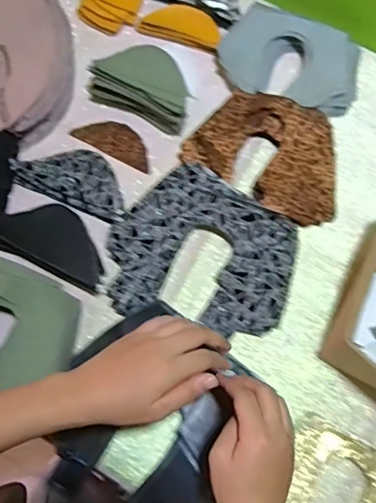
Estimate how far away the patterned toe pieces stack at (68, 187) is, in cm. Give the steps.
Edge pixels: (10, 163), (124, 210)
Real size: about 14.5 cm
Apparent size = sqrt((124 - 10)^2 + (210 - 163)^2) = 123 px
Focal length: about 520 px
Depth = focal length * real size / apparent size = 520 * 14.5 / 123 = 61.3 cm
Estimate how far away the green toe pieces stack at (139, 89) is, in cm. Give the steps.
Edge pixels: (88, 90), (188, 90)
Real size: about 11.8 cm
Apparent size = 188 - 88 = 100 px
Depth = focal length * real size / apparent size = 520 * 11.8 / 100 = 61.4 cm
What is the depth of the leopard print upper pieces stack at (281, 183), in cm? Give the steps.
Edge pixels: (188, 137), (334, 217)
Real size: about 19.6 cm
Apparent size = sqrt((334 - 188)^2 + (217 - 137)^2) = 166 px
Depth = focal length * real size / apparent size = 520 * 19.6 / 166 = 61.4 cm
